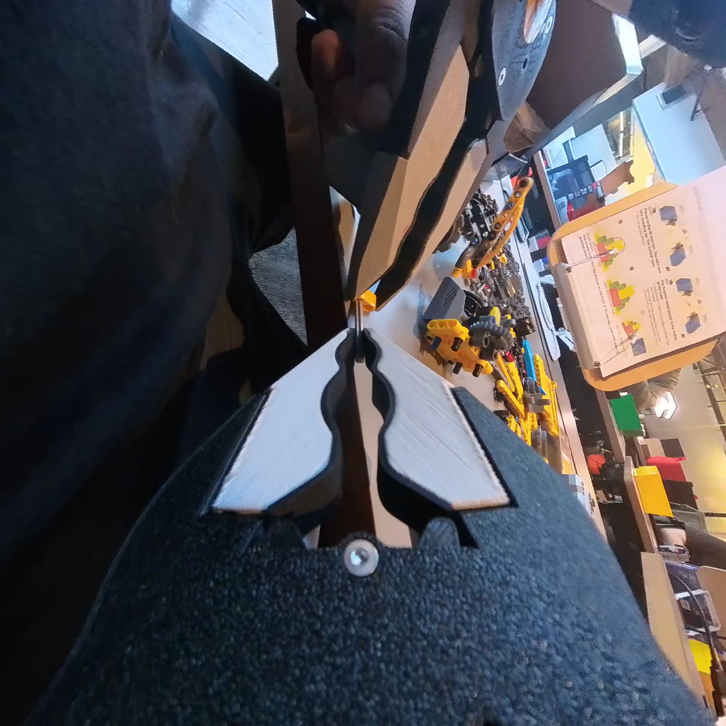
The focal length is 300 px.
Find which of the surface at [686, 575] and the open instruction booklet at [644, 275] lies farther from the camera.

The surface at [686, 575]

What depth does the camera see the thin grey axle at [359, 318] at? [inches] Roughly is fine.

Approx. 6 in

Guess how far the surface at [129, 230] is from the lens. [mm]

Approx. 71 mm

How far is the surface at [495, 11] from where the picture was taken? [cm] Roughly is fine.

Approx. 11 cm

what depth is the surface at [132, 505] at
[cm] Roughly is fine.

Approx. 12 cm

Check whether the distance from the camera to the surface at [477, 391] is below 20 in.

Yes

